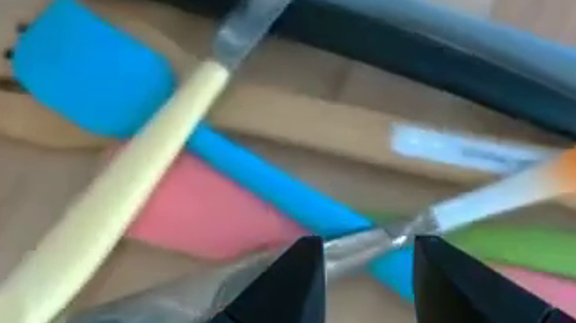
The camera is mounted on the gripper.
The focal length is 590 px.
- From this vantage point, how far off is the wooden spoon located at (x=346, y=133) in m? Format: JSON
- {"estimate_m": 0.216}
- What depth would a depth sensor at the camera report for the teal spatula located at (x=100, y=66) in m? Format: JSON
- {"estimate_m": 0.213}
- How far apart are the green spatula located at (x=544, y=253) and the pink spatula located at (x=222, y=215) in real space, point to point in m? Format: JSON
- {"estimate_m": 0.115}
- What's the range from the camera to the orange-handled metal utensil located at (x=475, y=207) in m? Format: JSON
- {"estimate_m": 0.202}
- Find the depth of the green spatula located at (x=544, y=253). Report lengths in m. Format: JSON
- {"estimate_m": 0.206}
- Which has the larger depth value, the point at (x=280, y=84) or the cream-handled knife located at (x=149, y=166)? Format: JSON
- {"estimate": "point at (x=280, y=84)"}
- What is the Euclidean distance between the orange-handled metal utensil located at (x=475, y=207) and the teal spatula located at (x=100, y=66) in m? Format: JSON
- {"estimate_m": 0.140}
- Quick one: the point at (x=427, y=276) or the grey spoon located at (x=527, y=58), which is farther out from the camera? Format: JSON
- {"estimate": "grey spoon located at (x=527, y=58)"}
